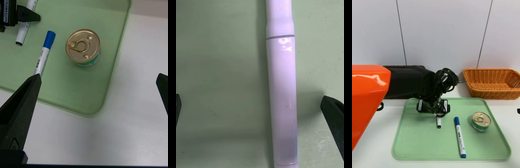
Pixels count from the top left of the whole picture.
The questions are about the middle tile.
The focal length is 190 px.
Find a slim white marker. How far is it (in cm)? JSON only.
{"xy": [284, 102], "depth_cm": 11.9}
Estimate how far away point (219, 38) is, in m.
0.122
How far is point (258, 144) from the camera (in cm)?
13.9
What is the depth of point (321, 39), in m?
0.123
